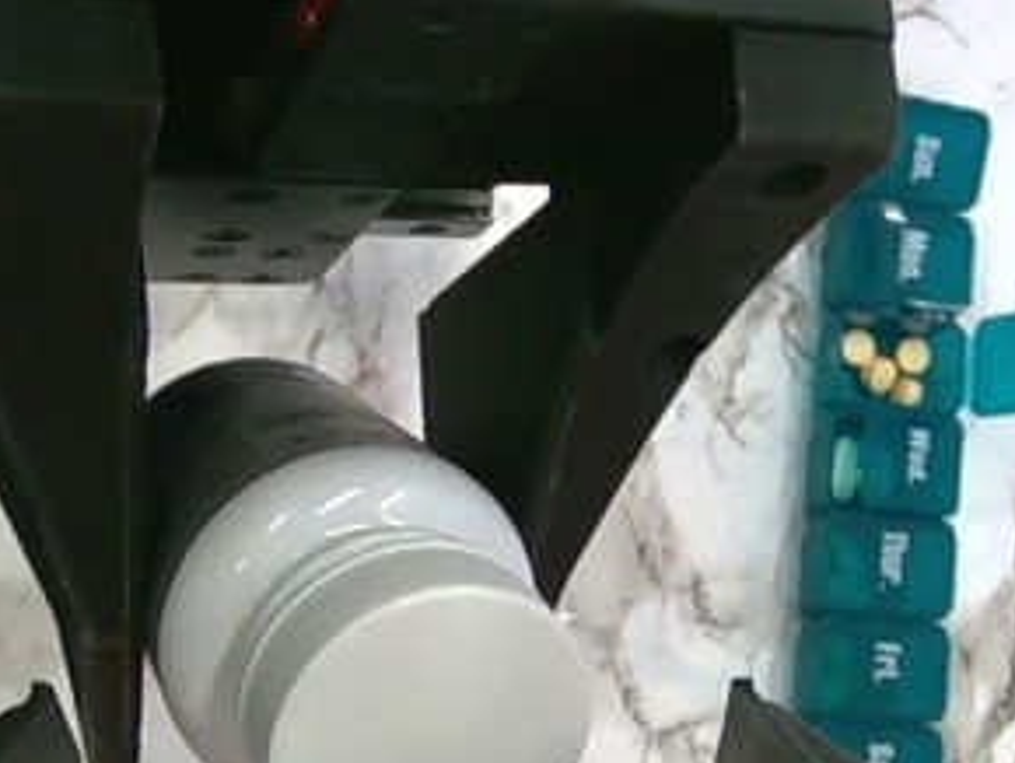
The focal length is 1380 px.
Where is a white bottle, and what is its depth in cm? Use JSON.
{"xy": [372, 673], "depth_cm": 14.8}
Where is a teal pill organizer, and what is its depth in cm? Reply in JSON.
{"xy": [869, 561], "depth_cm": 37.7}
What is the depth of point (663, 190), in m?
0.151
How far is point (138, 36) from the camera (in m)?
0.119
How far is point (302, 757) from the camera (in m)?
0.148
